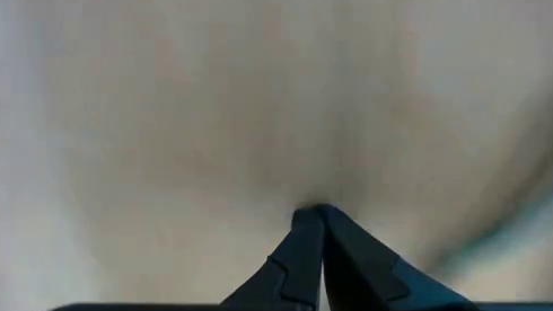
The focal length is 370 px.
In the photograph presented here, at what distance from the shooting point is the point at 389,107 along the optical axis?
0.270ft

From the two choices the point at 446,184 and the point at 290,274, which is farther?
the point at 446,184

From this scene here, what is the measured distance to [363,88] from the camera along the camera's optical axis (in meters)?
0.09

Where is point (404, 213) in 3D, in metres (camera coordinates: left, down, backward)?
(-0.034, 0.015, -0.093)

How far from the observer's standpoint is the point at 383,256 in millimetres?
73

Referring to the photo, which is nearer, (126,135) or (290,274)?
(290,274)

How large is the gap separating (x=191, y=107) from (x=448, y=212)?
0.232 feet

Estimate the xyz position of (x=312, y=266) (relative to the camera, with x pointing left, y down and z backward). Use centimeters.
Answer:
(-0.7, 2.2, -7.0)

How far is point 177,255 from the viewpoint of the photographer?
0.10 m

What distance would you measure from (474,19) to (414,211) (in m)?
0.05

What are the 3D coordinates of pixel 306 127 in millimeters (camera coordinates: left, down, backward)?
(-8, -7, -90)

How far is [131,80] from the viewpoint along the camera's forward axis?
3.50 inches

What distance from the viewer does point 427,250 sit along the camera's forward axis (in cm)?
9.7

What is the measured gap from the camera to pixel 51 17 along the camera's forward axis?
3.34 inches

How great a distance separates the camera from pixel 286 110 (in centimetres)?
8.9

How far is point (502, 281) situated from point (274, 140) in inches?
3.14

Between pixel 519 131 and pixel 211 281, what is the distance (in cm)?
9.1

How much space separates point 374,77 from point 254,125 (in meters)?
0.03

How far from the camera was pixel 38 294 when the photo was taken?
0.12 meters

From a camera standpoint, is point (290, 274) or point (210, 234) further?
point (210, 234)

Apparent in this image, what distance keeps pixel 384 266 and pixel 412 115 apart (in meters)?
0.04
